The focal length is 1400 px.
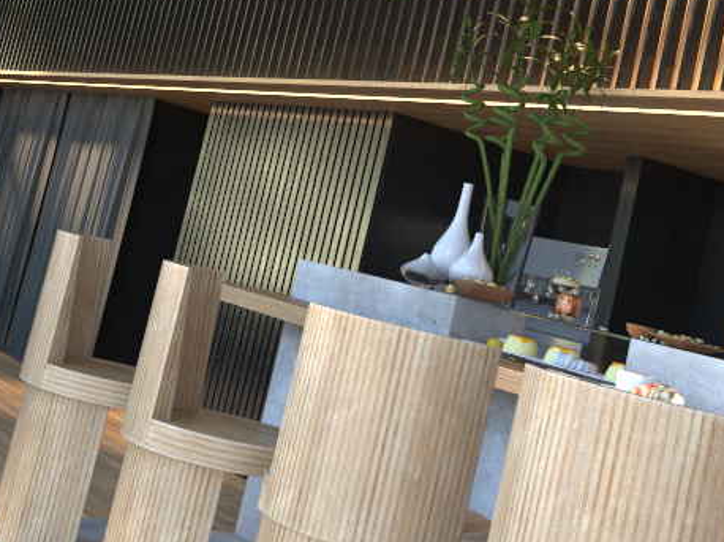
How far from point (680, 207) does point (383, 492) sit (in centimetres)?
405

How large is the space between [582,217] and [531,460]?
5206 millimetres

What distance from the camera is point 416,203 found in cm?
727

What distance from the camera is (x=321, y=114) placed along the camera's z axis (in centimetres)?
770

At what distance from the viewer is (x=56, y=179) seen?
10597 millimetres

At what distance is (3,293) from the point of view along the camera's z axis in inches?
429

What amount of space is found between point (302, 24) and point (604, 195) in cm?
187

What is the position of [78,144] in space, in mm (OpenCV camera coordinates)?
(-2103, -937, 10373)

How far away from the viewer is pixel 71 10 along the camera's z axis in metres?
9.82

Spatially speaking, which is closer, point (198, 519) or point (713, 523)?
point (713, 523)

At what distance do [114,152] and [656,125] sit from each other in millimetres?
5115

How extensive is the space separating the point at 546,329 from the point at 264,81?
3309 millimetres

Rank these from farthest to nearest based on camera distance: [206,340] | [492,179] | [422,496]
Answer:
[492,179] > [206,340] > [422,496]

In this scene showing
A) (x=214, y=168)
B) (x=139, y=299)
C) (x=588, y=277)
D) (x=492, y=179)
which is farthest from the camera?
(x=139, y=299)

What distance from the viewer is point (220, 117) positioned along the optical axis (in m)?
8.69

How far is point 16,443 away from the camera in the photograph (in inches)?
178

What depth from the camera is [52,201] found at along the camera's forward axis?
1053cm

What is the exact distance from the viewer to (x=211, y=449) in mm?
3691

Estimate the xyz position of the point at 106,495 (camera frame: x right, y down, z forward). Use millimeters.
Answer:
(-1120, 972, 6365)

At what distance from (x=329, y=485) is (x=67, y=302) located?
1611 mm

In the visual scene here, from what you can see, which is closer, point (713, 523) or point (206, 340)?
point (713, 523)

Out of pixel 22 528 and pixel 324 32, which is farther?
pixel 324 32

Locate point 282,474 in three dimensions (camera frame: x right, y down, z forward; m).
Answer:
(-0.18, 0.45, 3.20)
